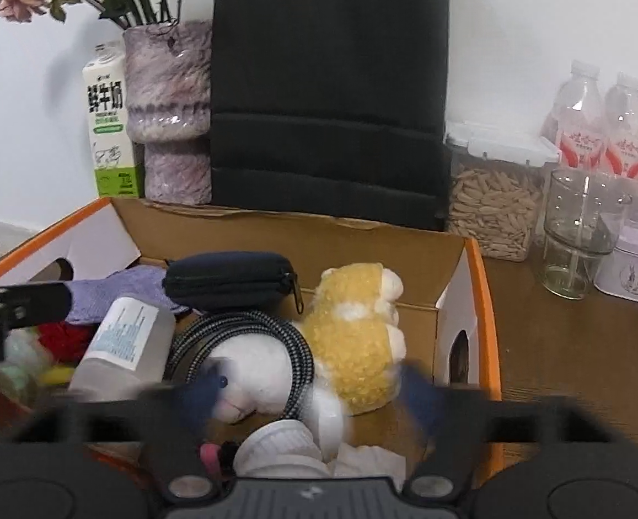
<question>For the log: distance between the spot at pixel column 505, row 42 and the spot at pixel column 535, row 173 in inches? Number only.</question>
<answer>6.8</answer>
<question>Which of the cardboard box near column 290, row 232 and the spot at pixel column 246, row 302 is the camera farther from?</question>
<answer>cardboard box near column 290, row 232</answer>
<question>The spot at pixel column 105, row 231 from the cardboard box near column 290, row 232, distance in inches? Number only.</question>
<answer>7.0</answer>
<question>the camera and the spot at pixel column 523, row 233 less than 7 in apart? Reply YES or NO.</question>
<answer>NO.</answer>
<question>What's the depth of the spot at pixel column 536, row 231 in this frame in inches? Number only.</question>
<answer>15.8</answer>
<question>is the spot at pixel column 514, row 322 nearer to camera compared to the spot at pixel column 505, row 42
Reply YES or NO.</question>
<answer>YES.</answer>
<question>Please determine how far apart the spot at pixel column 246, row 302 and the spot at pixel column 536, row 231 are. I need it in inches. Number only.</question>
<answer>13.3</answer>
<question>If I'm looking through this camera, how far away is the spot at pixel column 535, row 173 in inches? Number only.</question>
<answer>14.1</answer>
